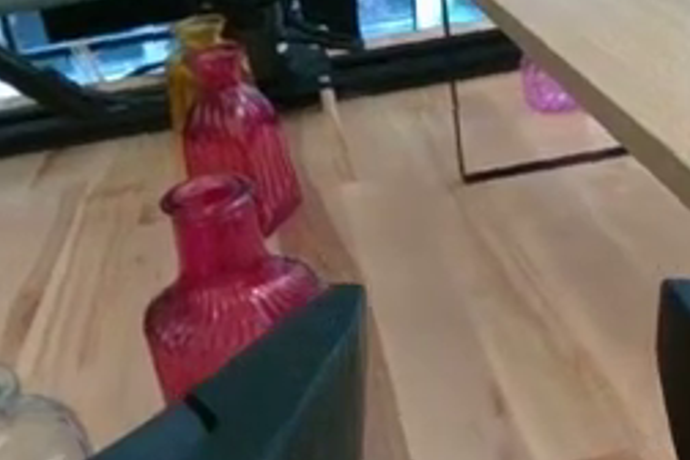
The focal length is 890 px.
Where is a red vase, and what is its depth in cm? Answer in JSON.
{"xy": [236, 146], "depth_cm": 51.9}
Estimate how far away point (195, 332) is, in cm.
28.7
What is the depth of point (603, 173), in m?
0.561
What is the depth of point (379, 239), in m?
0.516
